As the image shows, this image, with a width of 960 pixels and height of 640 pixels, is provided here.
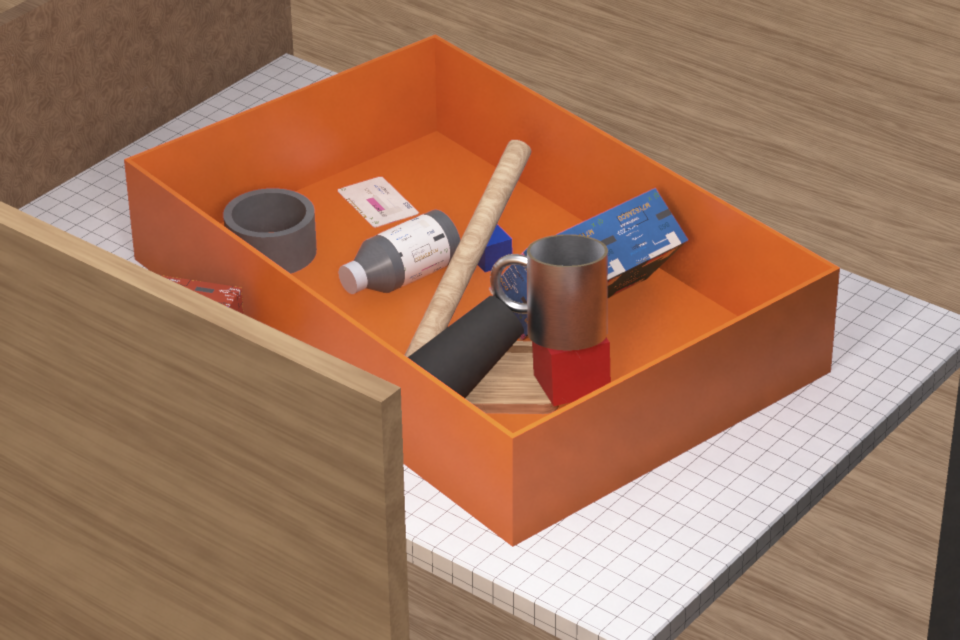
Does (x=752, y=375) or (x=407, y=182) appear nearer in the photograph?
(x=752, y=375)

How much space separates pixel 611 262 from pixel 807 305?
199 millimetres

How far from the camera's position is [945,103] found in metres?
4.659

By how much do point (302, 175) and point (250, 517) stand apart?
951 mm

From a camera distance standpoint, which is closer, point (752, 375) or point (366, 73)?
point (752, 375)

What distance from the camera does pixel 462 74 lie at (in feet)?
8.787

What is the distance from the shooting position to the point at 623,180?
8.278 ft

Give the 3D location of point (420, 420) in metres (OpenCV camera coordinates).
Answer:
(-0.053, 0.090, 2.222)

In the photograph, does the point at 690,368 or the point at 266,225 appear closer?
the point at 690,368

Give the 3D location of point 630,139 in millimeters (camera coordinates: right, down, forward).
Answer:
(276, -330, 4563)

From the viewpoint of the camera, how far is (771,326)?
228.8 cm

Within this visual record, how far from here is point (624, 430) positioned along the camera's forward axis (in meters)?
2.210

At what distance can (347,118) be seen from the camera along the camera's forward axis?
2.662 m

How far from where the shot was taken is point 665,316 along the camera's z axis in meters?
2.461

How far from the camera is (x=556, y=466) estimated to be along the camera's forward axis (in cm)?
216.9

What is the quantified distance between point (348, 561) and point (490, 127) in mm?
1046

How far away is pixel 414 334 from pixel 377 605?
0.757 metres
